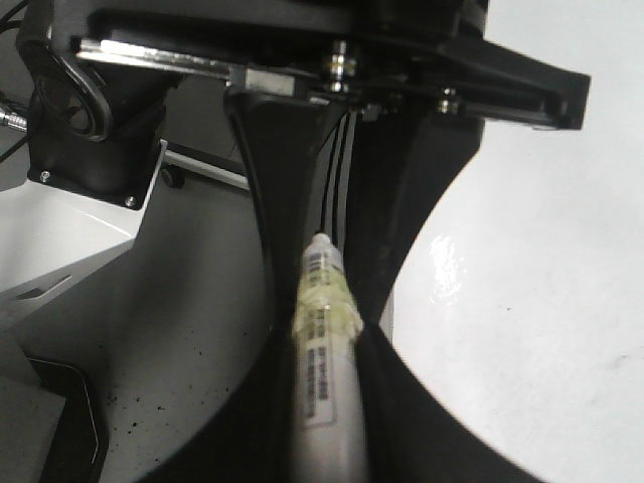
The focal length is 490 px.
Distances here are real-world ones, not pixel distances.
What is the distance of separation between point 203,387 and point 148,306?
0.752ft

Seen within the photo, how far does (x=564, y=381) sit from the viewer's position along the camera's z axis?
318 mm

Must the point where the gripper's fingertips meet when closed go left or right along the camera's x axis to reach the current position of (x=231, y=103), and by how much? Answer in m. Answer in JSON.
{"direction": "left", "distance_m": 0.025}

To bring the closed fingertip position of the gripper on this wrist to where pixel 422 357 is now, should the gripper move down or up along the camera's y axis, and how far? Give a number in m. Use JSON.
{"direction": "down", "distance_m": 0.061}

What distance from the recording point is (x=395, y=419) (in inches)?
3.00

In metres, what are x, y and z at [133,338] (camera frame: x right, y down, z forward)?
(-0.430, 0.240, 1.106)

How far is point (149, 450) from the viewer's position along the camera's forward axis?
1013 mm

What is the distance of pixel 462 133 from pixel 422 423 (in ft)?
0.324

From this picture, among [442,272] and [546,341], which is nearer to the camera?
[546,341]

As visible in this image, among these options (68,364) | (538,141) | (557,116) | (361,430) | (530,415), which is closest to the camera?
(361,430)

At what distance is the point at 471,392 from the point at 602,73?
30.0 cm

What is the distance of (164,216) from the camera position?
4.118ft

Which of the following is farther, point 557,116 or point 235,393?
point 557,116

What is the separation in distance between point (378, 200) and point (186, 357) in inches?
41.15

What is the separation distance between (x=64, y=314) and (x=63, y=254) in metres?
0.780

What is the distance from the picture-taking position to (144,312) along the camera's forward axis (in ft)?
3.733

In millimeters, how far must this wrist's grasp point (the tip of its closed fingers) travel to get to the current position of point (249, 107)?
68

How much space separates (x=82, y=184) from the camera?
0.418m

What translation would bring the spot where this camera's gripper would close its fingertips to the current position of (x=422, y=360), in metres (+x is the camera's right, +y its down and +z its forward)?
(0.069, 0.062, 0.242)

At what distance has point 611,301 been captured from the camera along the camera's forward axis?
0.331m

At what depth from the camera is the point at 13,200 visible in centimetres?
41.0

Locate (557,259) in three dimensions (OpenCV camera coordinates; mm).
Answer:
(169, 20, 361)

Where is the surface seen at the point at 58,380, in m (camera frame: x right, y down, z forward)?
(-0.532, 0.298, 0.989)

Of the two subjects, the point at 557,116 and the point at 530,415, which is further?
the point at 530,415

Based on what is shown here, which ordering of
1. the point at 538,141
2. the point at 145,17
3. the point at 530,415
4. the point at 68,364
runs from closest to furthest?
the point at 145,17 → the point at 530,415 → the point at 538,141 → the point at 68,364

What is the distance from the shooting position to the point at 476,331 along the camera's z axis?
0.355 metres

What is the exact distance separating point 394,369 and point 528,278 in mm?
302
